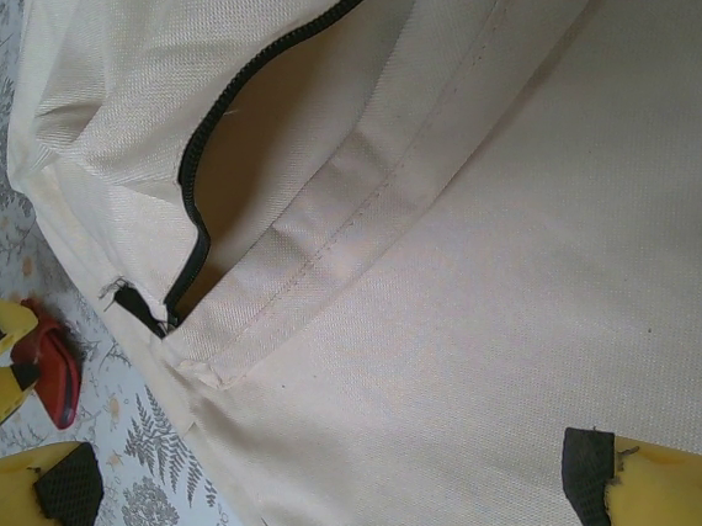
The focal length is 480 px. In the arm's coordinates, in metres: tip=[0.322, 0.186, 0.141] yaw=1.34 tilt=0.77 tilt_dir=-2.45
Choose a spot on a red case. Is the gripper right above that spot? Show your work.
Red case: at (54, 365)
Spot straight below the gripper: (496, 376)
Error right in the image ≈ -0.379 m
Error up in the image ≈ -0.036 m, ignoring height (the point only appears above the landing spot because of the viewpoint)
Image right, in the arm's axes = (cos(yaw), sin(yaw)) = (cos(1.34), sin(1.34)) = (0.229, 0.973)
Image up, in the arm's axes = (-sin(yaw), cos(yaw)) = (-0.973, 0.229)
Move = error right × image right + error up × image up = -0.379 × (0.229, 0.973) + (-0.036) × (-0.973, 0.229) = (-0.052, -0.377) m
New position = tip + move = (0.322, 0.186) + (-0.052, -0.377) = (0.270, -0.191) m
Length of the move = √((-0.052)² + (-0.377)²) = 0.381 m
Lined up (within 0.02 m)? 0.381 ≥ 0.02, so no
